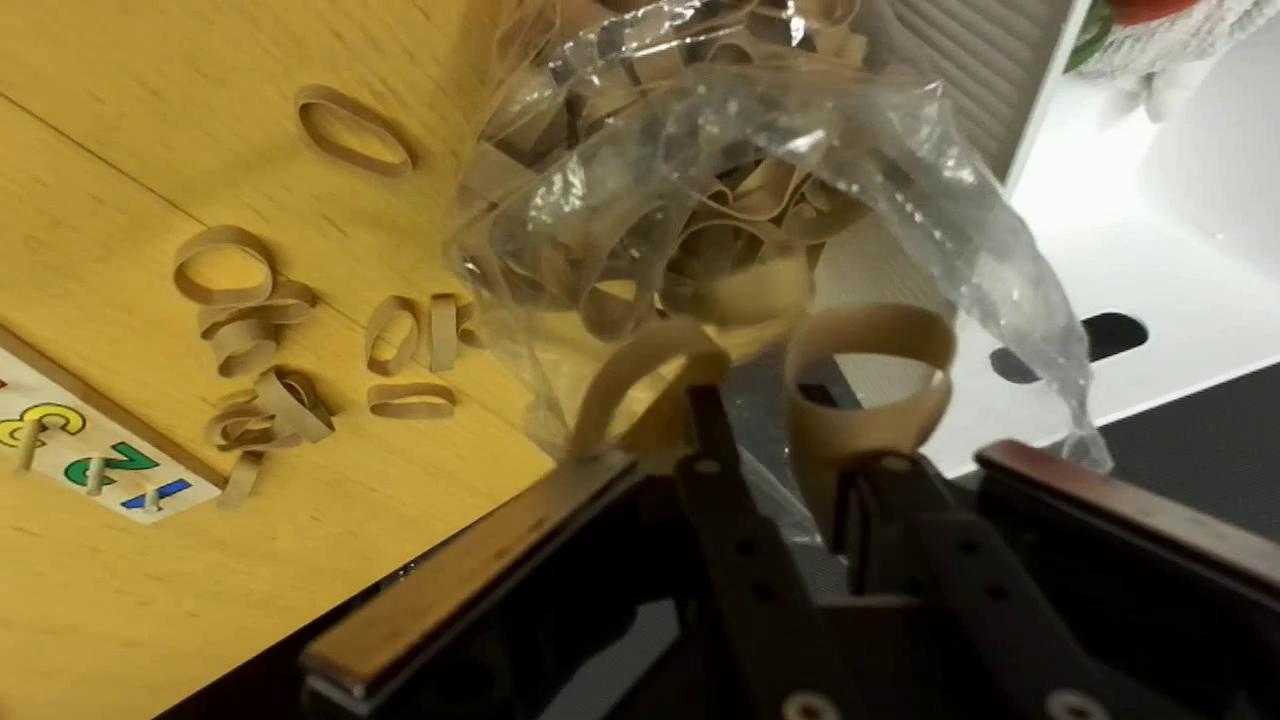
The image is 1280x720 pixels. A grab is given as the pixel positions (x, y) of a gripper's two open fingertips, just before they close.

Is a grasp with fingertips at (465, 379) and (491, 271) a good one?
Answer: No

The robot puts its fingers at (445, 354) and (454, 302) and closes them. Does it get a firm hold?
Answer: No

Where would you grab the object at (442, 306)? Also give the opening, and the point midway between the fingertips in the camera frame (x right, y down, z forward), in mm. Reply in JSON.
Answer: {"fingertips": [[410, 331], [472, 326]], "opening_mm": 34, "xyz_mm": [-111, -17, 414]}

